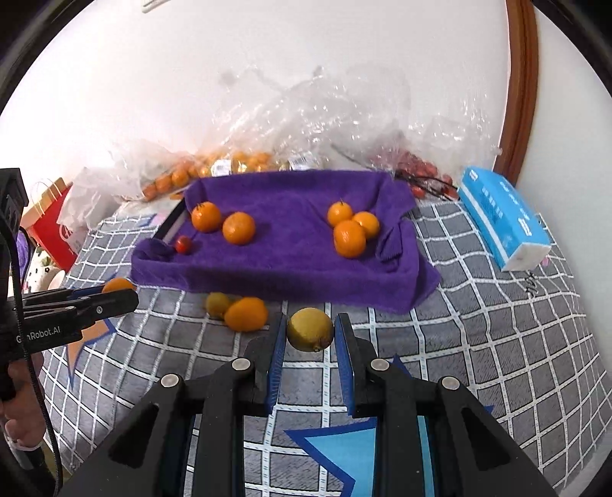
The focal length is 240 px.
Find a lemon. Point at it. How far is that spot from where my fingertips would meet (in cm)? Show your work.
Where the fingertips would meet: at (312, 325), depth ≈ 12.9 cm
Lemon: at (310, 329), depth ≈ 11.2 cm
Forward = object depth − fingertip depth = 11.2 − 12.9 = -1.7 cm
Right of the fingertips ≈ -0.1 cm
Down from the fingertips ≈ -0.3 cm
Total distance = √(forward² + right² + down²) = √((-1.7)² + (-0.1)² + (-0.3)²) = 1.7 cm
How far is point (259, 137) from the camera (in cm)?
39.2
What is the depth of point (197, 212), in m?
0.294
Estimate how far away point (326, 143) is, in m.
0.338
